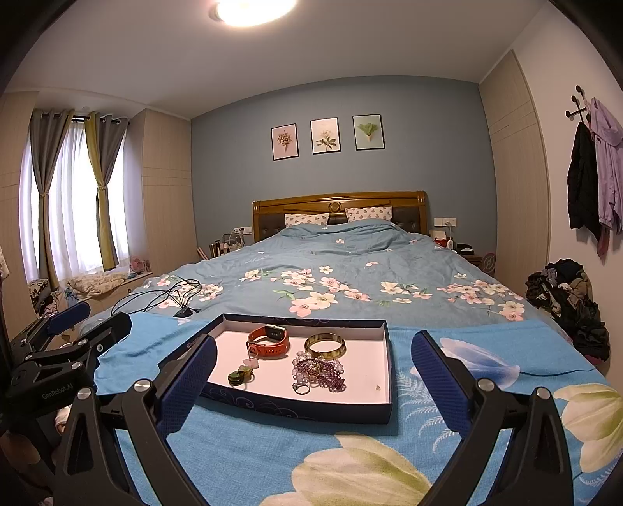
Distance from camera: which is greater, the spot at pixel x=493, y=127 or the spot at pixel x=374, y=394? That's the spot at pixel x=493, y=127.
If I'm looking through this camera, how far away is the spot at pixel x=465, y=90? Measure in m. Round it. 1.7 m from the camera.
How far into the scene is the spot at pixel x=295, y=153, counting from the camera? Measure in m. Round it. Somewhere near 2.3 m.
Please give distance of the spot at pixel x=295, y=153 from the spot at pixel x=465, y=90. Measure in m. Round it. roughly 2.1 m
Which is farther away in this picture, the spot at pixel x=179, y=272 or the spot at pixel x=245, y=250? The spot at pixel x=245, y=250 is the farther one.
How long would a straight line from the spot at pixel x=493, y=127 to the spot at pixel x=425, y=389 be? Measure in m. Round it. Roughly 2.8 m in a straight line.
